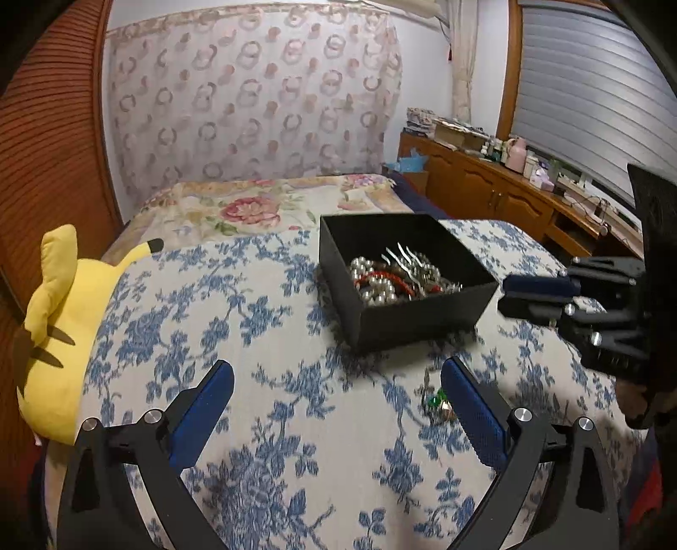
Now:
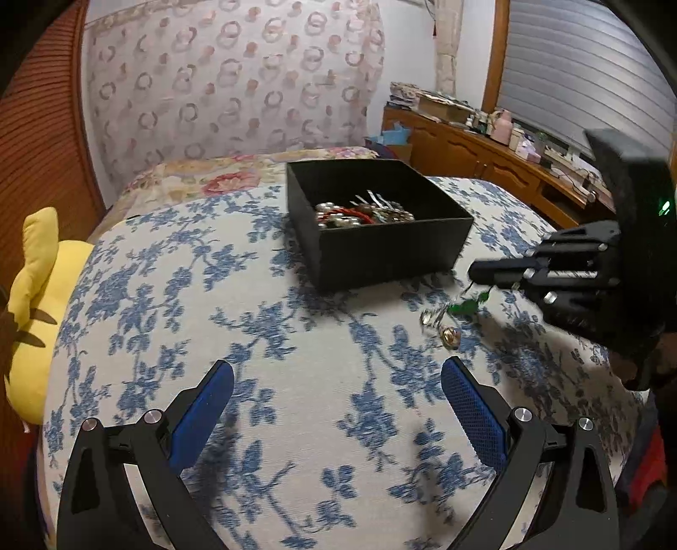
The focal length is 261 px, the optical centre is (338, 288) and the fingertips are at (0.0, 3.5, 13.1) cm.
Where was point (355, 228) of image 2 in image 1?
[394, 299]
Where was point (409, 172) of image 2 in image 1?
[437, 226]
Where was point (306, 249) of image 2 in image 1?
[340, 308]
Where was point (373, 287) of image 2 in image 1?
[403, 348]
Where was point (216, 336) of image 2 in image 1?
[259, 393]
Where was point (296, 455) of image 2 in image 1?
[336, 500]
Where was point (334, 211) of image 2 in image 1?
[368, 273]
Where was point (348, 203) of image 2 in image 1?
[379, 257]
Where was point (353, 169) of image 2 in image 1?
[383, 222]
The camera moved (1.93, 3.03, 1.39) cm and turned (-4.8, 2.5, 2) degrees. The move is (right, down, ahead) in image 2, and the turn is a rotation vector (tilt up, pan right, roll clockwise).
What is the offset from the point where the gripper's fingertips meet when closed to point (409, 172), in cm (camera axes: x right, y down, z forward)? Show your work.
Same point in image 1: (437, 226)
Lens distortion: too large to triangulate
Depth ≈ 25.0 cm
Right of the camera ≈ 7.6 cm
Down from the camera ≈ -12.3 cm
Offset = (right, down, depth) − fingertips = (7.6, -12.3, 25.0) − (0.0, 3.5, 13.1) = (7.6, -15.8, 11.9) cm
Would closing now pinch that exact spot? no
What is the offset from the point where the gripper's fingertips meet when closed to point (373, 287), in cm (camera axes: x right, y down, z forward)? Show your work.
Same point in image 1: (403, 348)
Lens distortion: small
Without the rotation = (403, 348) rotated by (4.8, -2.5, -2) degrees = (392, 323)
Shift in y = 323 − 287 = 36 px
Pixels from centre = 323 − 288 = 35 px
Depth = (focal length × move down − pixels from centre × move ahead) / shift = (261 × 3.03 − 35 × 1.39) / 36 = (790.83 − 48.65) / 36 = 742.18 / 36 = 20.6 cm
Right of the camera = (x − centre x) × depth / focal length = (373 − 338) × 20.6 / 261 = 2.8 cm
Down from the camera = (y − centre y) × depth / focal length = (287 − 288) × 20.6 / 261 = -0.1 cm
Offset = (right, down, depth) − fingertips = (2.8, -0.1, 20.6) − (0.0, 3.5, 13.1) = (2.8, -3.6, 7.5) cm
Would closing now pinch that exact spot? no
